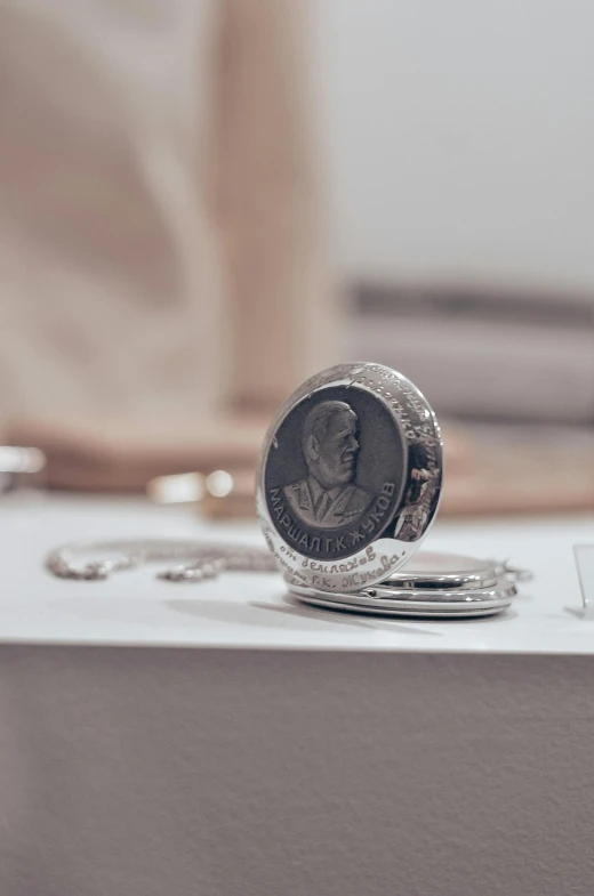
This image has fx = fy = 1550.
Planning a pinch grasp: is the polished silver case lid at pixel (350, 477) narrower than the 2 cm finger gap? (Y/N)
N.
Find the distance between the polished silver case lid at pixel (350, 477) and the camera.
30.8 cm.
